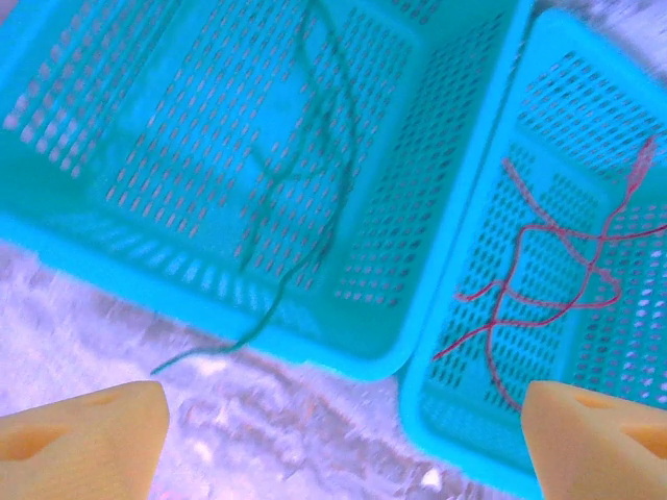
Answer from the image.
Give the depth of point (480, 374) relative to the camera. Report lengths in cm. approx. 38.2 centimetres
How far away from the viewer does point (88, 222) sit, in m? approx. 0.245 metres
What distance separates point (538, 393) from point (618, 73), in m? approx. 0.363 metres
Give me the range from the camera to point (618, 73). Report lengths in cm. approx. 33.8 centimetres
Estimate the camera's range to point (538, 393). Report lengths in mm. approx. 87 millimetres
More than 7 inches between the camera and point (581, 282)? yes
